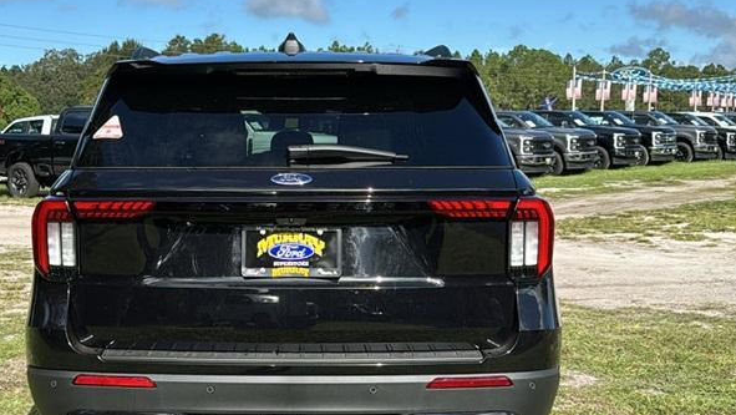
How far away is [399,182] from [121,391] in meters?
1.19

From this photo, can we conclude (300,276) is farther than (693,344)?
No

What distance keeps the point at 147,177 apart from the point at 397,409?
1.17m

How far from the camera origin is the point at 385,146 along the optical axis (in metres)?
3.64

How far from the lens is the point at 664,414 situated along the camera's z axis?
17.0 ft

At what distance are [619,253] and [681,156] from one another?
23.5 meters

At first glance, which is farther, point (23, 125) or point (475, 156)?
point (23, 125)

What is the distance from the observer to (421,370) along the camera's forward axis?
3.37 metres

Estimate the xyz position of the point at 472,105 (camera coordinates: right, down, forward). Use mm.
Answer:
(396, -390, 3861)

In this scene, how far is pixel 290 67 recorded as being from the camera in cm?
377

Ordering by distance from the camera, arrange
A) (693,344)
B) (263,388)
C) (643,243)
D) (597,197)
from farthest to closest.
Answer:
(597,197), (643,243), (693,344), (263,388)

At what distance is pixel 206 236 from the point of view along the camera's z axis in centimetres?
339

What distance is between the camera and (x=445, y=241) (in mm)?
3434

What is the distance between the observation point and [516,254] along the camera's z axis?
3.49 m

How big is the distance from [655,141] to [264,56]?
30.1m

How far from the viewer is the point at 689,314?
799cm

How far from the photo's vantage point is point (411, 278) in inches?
134

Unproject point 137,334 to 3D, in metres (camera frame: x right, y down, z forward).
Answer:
(-0.79, 0.44, 3.37)

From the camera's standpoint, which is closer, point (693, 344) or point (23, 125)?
point (693, 344)

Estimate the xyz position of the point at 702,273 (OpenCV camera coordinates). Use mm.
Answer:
(3360, 669, 10383)

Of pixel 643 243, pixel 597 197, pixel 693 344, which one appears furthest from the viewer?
pixel 597 197

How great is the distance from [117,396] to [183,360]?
0.91 ft

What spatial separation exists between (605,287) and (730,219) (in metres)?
7.23
